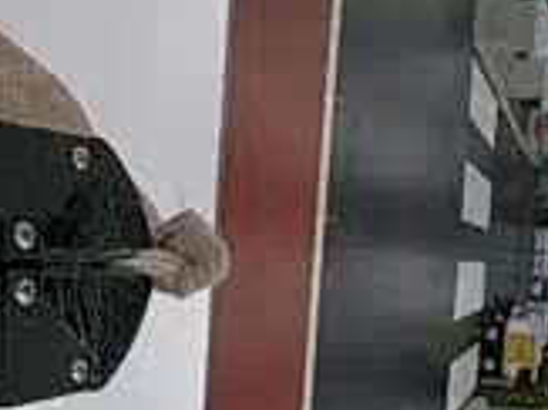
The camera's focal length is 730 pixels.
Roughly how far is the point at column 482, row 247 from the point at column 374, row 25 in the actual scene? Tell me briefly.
I'd say 4.85 m.
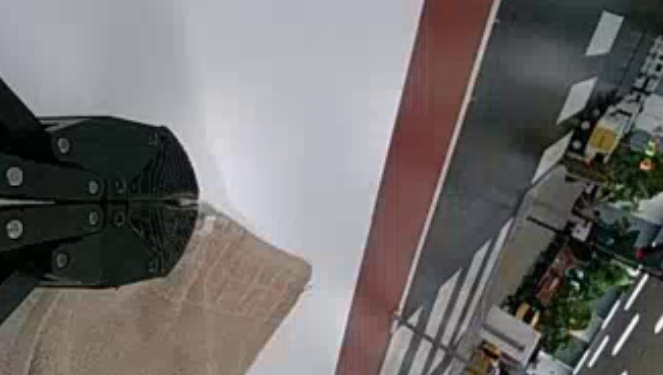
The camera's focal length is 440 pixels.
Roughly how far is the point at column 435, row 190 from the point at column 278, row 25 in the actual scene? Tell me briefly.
I'd say 3.06 m.
